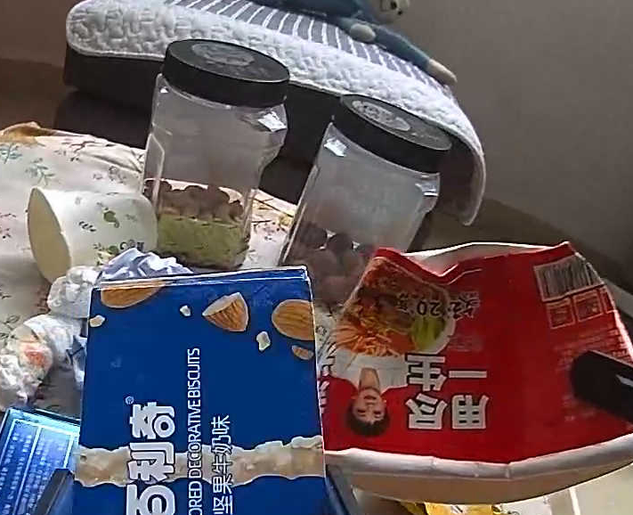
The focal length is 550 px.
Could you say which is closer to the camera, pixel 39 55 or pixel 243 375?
pixel 243 375

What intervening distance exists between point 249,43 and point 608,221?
1.218 meters

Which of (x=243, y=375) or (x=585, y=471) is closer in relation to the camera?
(x=243, y=375)

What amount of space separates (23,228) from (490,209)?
1253 millimetres

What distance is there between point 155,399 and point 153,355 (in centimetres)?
1.0

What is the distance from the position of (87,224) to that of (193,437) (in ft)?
0.939

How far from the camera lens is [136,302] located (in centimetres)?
12.4

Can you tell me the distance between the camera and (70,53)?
0.655 m

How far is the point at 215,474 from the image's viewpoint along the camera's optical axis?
0.105m

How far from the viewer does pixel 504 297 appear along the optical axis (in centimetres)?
20.9

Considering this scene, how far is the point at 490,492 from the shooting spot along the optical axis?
183 mm

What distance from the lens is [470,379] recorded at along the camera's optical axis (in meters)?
0.201

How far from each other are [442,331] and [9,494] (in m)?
0.198

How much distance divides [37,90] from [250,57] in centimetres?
109.3

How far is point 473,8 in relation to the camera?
1.161 meters

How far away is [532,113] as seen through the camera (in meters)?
1.294

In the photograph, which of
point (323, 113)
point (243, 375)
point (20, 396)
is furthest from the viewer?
point (323, 113)

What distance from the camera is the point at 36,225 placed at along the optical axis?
1.190 ft

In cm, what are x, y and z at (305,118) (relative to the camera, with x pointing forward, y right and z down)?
(68.4, -0.9, -17.5)

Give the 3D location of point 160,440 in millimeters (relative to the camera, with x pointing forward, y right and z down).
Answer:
(107, -32, 38)

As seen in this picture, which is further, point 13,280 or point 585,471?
point 13,280

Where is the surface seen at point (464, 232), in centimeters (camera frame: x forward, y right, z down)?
(138.6, 38.3, -7.3)

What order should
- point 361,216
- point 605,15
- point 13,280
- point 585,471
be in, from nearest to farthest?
point 585,471 < point 13,280 < point 361,216 < point 605,15
